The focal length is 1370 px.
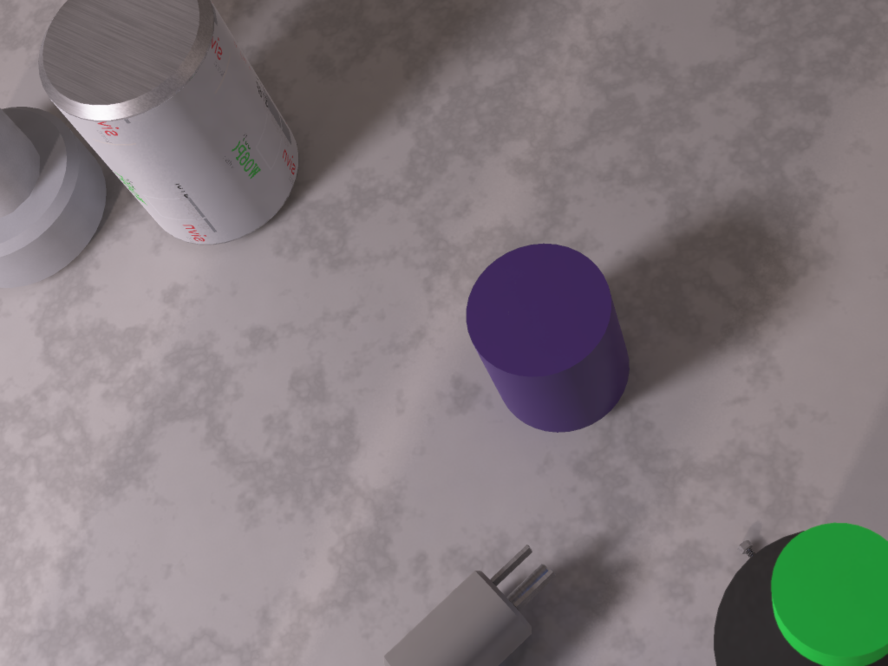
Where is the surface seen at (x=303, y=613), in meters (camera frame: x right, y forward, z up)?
(-0.055, 0.535, -0.110)

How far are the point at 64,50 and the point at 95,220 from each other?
0.11 metres

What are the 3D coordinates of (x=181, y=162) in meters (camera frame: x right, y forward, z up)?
(-0.106, 0.553, 0.069)

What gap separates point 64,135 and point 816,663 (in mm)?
431

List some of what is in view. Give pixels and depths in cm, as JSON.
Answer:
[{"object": "cylinder", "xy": [549, 336], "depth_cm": 49.6}]

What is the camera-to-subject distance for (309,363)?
581mm

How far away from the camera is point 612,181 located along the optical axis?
58.3 centimetres

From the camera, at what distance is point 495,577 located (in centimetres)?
49.5

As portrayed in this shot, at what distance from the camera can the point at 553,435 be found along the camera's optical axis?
541 millimetres

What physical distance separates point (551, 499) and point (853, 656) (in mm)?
239

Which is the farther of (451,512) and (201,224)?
(201,224)

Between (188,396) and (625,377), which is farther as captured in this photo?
(188,396)

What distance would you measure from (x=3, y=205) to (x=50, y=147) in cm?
3.6

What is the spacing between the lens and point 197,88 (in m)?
0.53

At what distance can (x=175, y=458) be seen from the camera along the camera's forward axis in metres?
0.58

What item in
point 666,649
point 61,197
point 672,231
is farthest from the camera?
point 61,197

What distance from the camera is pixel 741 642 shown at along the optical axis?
1.129 ft

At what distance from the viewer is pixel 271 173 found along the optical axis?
1.951 ft
